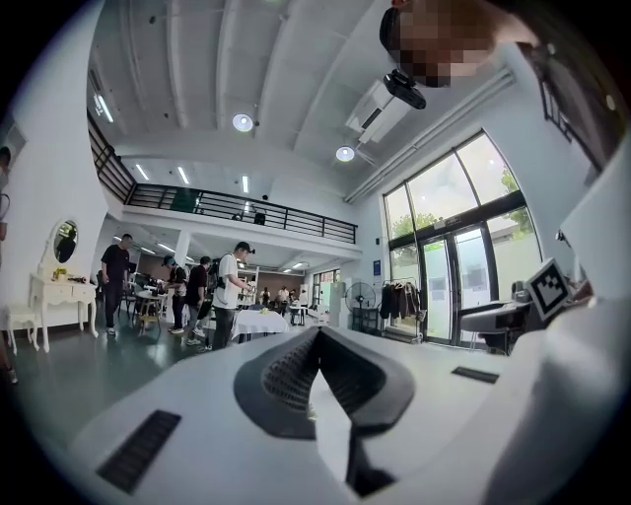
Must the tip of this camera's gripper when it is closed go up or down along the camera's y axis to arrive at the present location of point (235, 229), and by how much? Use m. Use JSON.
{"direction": "up", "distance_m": 0.696}

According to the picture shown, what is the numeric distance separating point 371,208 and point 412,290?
3087 mm

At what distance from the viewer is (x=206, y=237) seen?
155.18 inches

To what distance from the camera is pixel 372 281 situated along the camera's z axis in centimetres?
444.1

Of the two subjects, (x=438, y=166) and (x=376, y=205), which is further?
(x=376, y=205)

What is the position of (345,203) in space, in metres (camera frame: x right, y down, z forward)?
(1.184, -1.953, 5.694)

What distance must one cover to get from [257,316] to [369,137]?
16.379 ft

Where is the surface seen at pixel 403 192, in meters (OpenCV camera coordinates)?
(2.765, -1.886, 4.102)

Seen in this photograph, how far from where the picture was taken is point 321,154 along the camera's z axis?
4994mm

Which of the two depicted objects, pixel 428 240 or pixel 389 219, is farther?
pixel 389 219

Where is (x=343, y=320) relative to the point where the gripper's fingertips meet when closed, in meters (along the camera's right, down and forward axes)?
(0.952, 2.281, 4.728)

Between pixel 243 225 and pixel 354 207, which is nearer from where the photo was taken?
pixel 243 225

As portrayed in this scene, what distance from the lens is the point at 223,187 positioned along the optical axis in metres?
6.389

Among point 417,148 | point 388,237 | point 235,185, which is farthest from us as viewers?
point 235,185

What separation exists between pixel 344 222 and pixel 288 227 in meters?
2.067

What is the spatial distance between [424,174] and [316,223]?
12.270ft

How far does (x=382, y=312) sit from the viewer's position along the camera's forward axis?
361.8 cm

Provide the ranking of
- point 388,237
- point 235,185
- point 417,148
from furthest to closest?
1. point 235,185
2. point 388,237
3. point 417,148

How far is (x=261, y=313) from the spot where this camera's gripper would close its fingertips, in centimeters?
261.1

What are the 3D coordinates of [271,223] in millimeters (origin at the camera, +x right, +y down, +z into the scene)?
(-1397, -928, 4554)

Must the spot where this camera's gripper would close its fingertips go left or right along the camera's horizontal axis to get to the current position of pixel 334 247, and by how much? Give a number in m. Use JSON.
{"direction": "right", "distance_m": 0.607}

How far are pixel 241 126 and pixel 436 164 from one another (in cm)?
537.1

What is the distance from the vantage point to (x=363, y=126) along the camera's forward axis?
275.0 centimetres

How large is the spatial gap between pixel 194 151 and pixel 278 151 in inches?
124.34

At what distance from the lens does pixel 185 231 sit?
127.60 inches

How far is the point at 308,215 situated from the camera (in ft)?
16.339

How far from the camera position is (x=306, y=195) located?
16.896ft
